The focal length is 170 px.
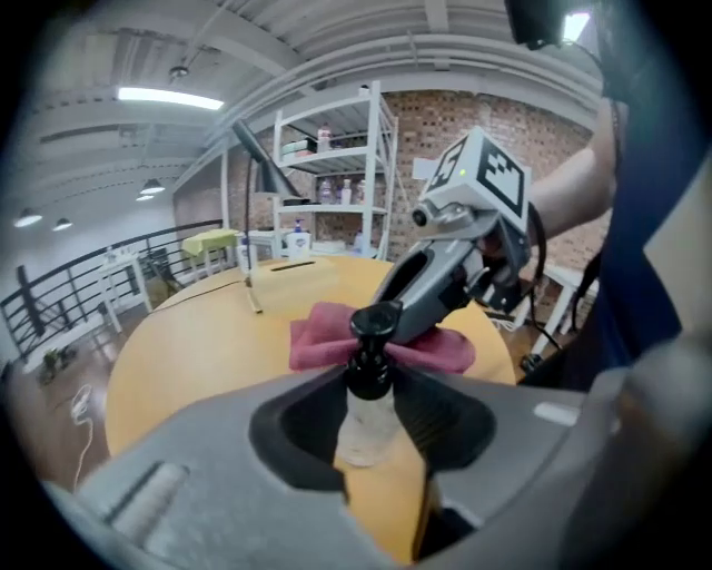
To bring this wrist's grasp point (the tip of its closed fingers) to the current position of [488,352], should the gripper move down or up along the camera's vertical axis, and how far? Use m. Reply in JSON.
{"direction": "down", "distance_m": 0.085}

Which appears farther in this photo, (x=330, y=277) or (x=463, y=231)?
(x=330, y=277)

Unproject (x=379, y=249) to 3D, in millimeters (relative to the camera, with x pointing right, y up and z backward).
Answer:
(158, 296, -1541)

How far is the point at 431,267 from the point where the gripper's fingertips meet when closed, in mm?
78

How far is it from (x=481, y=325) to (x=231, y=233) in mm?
2565

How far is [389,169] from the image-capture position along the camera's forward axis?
1360mm

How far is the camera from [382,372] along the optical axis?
3.81 inches

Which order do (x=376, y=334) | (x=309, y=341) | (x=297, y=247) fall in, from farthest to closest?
(x=297, y=247)
(x=309, y=341)
(x=376, y=334)

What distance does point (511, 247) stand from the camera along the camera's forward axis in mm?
101

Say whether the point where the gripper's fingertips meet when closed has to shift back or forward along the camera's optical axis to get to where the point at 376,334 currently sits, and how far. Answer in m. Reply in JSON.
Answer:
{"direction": "back", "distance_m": 0.029}

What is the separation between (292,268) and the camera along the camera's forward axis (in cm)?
40.3

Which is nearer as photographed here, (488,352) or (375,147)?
(488,352)

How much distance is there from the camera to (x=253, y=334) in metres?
0.279

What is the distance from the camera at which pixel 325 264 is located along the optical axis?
0.455 m

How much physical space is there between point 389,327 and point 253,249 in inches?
24.47

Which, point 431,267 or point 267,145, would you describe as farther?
point 267,145

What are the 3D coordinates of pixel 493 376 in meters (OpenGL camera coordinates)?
(0.214, -0.157, -0.212)

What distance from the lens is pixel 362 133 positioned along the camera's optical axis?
1.320 metres

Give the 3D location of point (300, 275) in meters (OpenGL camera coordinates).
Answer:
(-0.155, 0.015, -0.404)

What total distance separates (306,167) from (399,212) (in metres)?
0.974

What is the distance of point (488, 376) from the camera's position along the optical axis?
21.4 centimetres

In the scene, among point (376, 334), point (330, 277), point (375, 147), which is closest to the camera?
point (376, 334)

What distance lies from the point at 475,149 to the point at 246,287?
1.958 ft

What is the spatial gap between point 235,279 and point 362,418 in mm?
596

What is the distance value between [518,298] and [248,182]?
626 millimetres

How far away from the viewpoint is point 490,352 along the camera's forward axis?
26.6 centimetres

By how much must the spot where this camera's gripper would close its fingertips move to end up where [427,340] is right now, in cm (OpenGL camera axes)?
(4.5, 0.5, -1.8)
